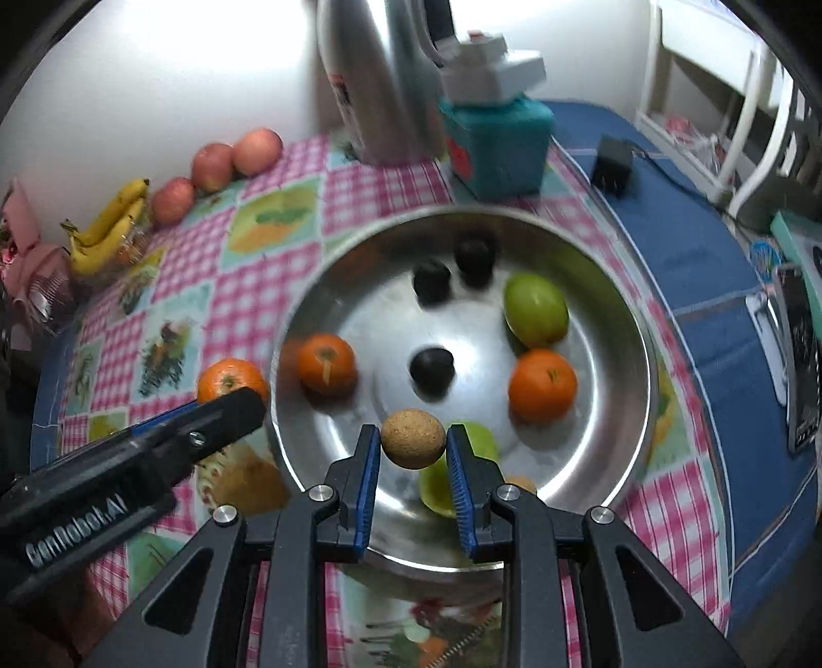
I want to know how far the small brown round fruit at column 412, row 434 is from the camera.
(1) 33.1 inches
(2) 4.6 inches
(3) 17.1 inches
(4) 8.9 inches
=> 2
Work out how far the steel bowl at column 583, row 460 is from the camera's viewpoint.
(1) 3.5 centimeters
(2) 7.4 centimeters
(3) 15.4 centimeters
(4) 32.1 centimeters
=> 3
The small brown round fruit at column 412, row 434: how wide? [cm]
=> 2.5 centimeters
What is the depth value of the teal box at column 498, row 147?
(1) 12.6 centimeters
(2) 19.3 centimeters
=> 2
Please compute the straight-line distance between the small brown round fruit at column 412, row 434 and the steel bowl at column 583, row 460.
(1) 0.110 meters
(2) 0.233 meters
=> 1
